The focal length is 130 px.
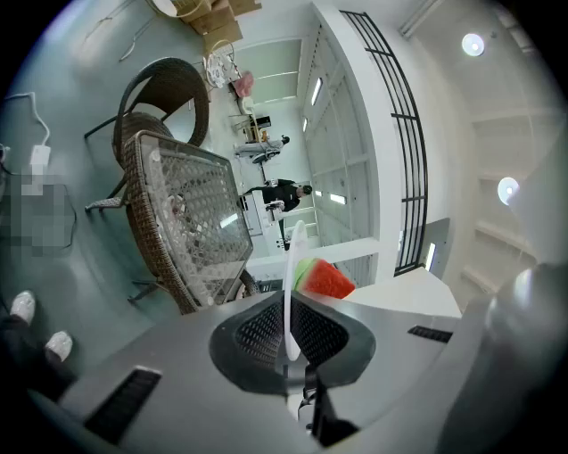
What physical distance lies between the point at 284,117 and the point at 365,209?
17.863 feet

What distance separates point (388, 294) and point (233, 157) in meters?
4.505

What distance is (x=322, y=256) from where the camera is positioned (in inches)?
80.38

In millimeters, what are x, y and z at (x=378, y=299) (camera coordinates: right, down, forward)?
(1656, 1277, 1906)

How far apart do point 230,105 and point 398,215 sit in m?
5.086

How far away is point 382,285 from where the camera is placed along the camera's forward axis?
2.141 meters

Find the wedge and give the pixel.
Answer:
[325,279]

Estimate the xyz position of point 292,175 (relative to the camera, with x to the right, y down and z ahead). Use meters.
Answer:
(0.375, -2.439, 6.070)

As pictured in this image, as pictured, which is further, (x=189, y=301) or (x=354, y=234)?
(x=354, y=234)

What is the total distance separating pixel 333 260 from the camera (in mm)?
2055

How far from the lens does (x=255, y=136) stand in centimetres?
490.9

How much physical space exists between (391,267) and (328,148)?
364.1 centimetres

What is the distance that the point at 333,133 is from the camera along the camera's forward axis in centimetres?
306.7

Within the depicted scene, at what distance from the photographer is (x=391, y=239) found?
6.308ft

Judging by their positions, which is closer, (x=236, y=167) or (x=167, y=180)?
(x=167, y=180)

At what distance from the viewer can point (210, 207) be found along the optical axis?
53.5 centimetres

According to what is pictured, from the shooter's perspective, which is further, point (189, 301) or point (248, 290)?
point (248, 290)

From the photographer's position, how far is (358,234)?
3223 millimetres
